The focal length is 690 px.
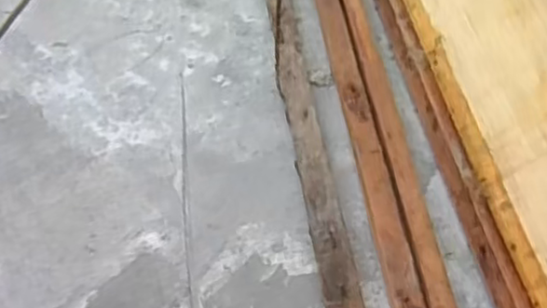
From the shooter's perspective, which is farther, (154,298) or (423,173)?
(423,173)

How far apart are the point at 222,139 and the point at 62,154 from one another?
1.212 feet

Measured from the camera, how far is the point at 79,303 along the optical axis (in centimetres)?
144.5

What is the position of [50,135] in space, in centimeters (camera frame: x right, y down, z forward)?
(-52.6, -4.3, 169.5)

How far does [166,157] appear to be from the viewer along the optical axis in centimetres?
165.1

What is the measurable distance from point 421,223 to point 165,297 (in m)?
0.549

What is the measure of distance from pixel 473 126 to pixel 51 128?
100.1cm

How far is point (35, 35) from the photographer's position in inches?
74.77

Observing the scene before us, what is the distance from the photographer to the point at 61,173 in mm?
1632

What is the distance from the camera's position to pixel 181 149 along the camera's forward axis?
1661 mm

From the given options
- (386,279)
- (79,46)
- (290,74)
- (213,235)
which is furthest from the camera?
(79,46)

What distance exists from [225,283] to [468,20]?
87.7cm

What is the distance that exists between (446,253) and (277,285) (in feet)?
1.211

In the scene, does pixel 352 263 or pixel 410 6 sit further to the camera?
pixel 410 6

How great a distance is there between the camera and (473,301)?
4.421ft

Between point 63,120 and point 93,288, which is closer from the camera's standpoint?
point 93,288

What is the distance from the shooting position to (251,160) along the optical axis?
161.3cm

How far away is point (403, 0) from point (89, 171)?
2.985 ft

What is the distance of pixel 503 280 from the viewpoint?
51.69 inches

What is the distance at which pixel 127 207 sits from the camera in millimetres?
1572

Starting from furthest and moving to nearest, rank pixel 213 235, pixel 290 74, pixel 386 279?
pixel 290 74 → pixel 213 235 → pixel 386 279

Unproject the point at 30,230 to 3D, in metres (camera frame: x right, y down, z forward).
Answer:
(-0.526, 0.167, 1.551)

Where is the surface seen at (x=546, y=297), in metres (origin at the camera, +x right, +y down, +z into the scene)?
(0.534, 0.281, 1.307)
